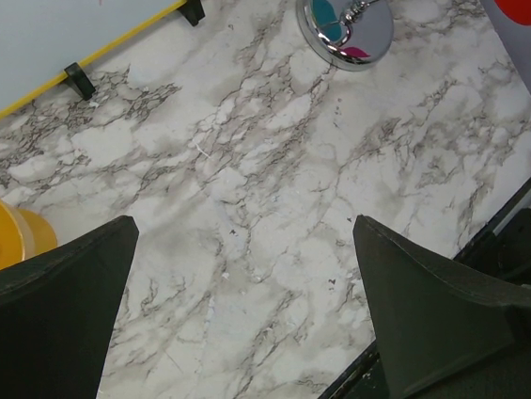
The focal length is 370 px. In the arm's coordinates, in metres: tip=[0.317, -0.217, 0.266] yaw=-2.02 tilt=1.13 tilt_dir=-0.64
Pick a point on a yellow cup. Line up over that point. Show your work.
Yellow cup: pixel (0, 234)
Going straight down, the gripper lands at: (163, 245)
Gap right in the picture ~ -0.125 m
Gap up in the picture ~ 0.003 m
Picture right, in the arm's axes = (cos(yaw), sin(yaw)) = (cos(-2.02), sin(-2.02)) = (-0.434, -0.901)
Picture up, in the arm's axes = (-sin(yaw), cos(yaw)) = (0.901, -0.434)
Move = gap right * picture right + gap up * picture up = -0.125 * (-0.434, -0.901) + 0.003 * (0.901, -0.434) = (0.057, 0.111) m
Target = tip + move = (0.317, -0.217) + (0.057, 0.111) = (0.374, -0.106) m
Distance to move = sqrt(0.057**2 + 0.111**2) = 0.125 m
Lined up to begin with (within 0.02 m)? 0.125 >= 0.02, so no
